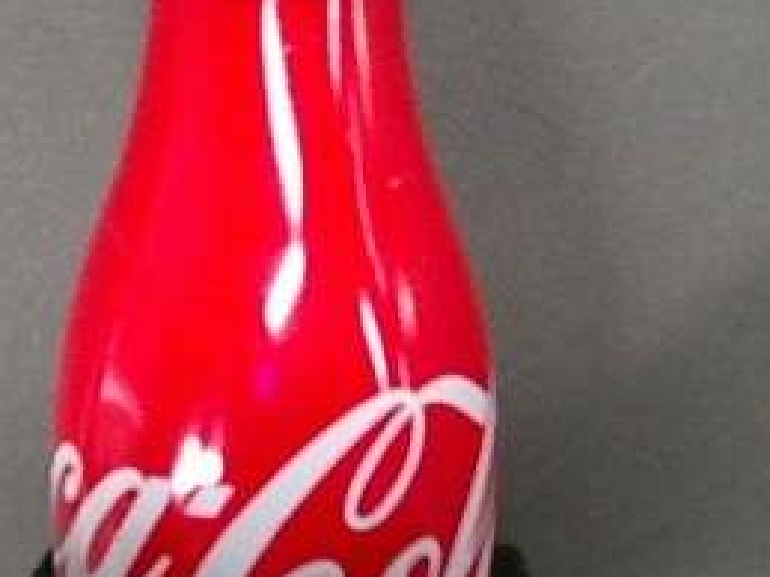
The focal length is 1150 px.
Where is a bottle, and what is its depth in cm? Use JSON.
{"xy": [272, 462], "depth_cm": 10.8}
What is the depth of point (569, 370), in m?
0.159
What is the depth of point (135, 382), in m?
0.112
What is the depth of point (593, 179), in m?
0.156
